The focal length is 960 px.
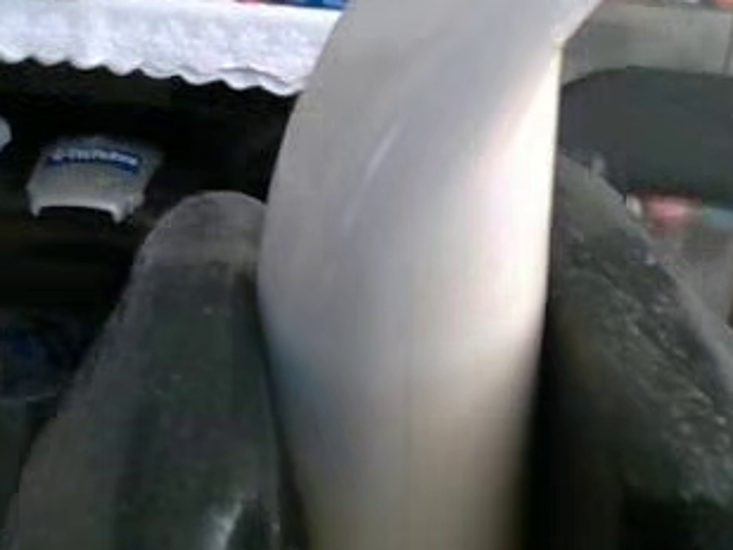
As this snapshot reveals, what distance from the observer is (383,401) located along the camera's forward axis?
0.067m

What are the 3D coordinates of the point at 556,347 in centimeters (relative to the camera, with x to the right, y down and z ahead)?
(1.3, 0.5, 6.8)

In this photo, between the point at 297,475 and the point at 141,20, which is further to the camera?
the point at 141,20

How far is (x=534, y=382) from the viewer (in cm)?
7.0

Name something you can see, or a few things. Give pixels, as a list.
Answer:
- white curved dustpan handle [437,202]

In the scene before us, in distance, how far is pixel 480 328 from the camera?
0.216ft

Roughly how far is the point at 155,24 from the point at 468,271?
128.0 centimetres

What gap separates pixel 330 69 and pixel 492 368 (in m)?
0.024

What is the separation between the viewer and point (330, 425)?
6.8cm

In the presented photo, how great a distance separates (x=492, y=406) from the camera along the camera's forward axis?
0.225 feet

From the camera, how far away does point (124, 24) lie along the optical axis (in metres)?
1.260

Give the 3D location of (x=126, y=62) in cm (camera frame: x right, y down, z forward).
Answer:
(-33.3, -29.7, 127.7)

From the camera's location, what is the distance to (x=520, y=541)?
0.248 feet

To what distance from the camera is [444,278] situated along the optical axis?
2.49 inches

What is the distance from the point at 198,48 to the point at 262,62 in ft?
0.298
